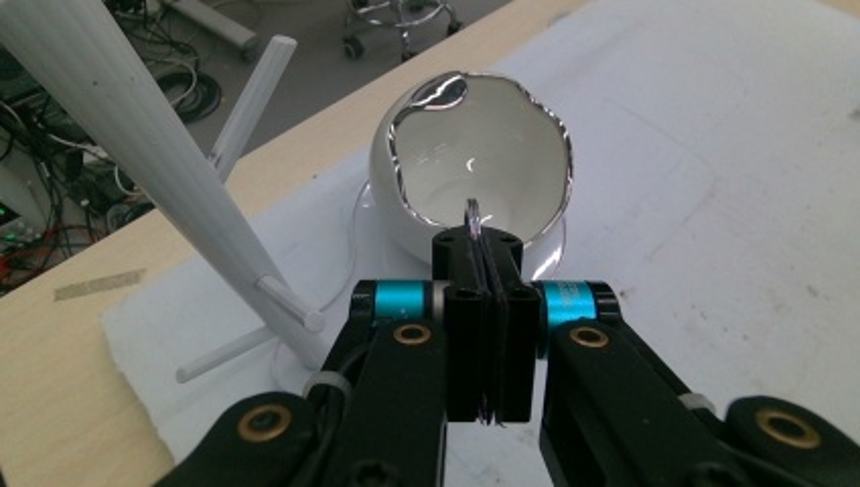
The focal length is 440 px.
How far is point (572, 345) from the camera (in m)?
0.07
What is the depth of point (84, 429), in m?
0.29
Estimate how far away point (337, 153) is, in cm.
40.7
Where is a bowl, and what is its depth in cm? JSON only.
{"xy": [469, 141], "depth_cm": 32.6}
